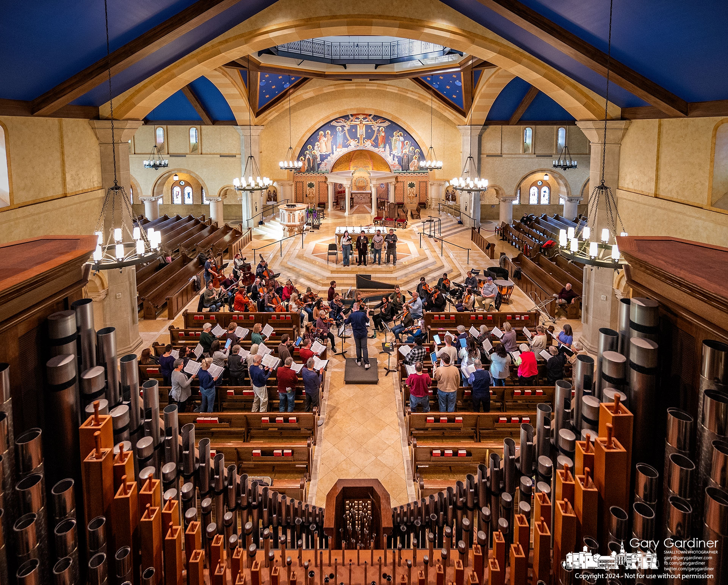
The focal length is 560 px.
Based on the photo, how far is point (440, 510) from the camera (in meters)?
5.94

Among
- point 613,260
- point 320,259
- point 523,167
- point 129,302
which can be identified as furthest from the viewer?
point 523,167

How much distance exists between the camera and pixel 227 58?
13.4 metres

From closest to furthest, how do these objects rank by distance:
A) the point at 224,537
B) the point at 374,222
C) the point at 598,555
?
the point at 598,555 → the point at 224,537 → the point at 374,222

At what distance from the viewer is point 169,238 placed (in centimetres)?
2078

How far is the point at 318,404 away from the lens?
31.4 ft

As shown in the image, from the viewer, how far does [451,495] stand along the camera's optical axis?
5809mm

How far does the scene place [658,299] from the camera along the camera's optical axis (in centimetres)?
395

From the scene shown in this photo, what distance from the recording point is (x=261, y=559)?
5.40 meters

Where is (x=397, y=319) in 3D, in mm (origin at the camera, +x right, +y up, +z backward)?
(824, -659, -13875)

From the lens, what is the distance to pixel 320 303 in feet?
44.2

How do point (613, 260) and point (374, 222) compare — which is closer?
point (613, 260)

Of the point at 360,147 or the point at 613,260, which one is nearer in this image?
the point at 613,260

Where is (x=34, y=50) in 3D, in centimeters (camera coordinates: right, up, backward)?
(-437, 320, -740)

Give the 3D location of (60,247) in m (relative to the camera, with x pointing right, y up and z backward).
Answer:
(-2.48, 0.37, -4.56)

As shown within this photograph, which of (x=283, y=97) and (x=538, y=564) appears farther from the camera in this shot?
(x=283, y=97)

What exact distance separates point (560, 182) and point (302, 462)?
84.2 feet

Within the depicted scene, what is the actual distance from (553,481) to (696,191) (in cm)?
686

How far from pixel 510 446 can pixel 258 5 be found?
10.8 metres

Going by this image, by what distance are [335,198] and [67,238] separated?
28.6 m

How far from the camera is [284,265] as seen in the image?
20.1 metres

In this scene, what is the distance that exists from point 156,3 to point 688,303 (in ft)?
27.7

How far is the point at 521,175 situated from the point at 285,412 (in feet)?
76.7
